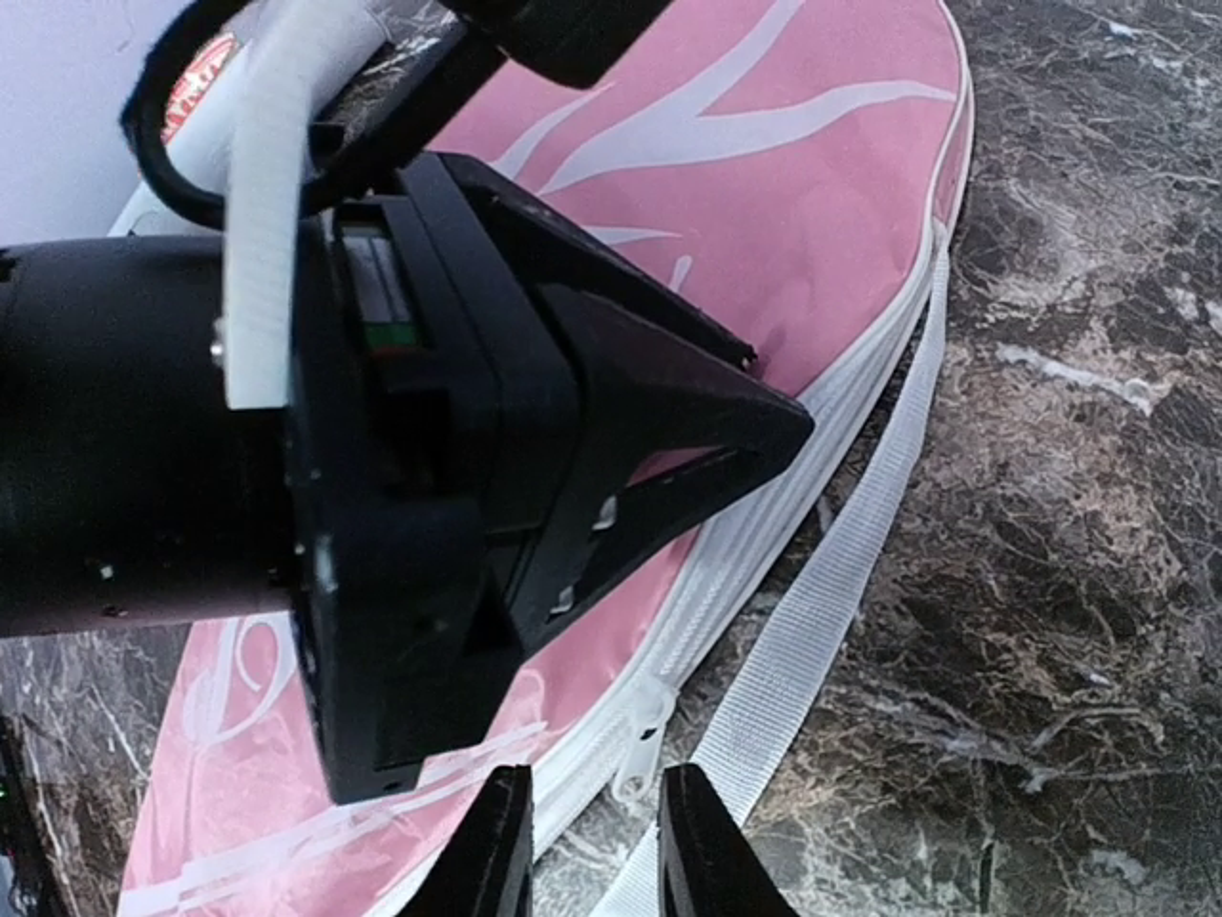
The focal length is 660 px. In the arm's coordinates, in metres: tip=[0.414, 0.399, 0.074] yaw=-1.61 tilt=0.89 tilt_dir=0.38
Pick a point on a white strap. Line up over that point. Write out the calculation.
White strap: at (770, 698)
Going straight down, the gripper lands at: (707, 755)
Gap right in the image ≈ 0.015 m
Gap up in the image ≈ 0.014 m
Image right, in the arm's axes = (cos(yaw), sin(yaw)) = (cos(-1.61), sin(-1.61)) = (-0.039, -0.999)
Image up, in the arm's axes = (-sin(yaw), cos(yaw)) = (0.999, -0.039)
Move = gap right · image right + gap up · image up = 0.015 · (-0.039, -0.999) + 0.014 · (0.999, -0.039) = (0.013, -0.016) m
Goal = tip + move = (0.414, 0.399) + (0.013, -0.016) = (0.427, 0.383) m
Length of the move = √(0.013² + (-0.016)²) = 0.021 m
Lined up already (within 0.02 m)? 0.021 ≥ 0.02, so no
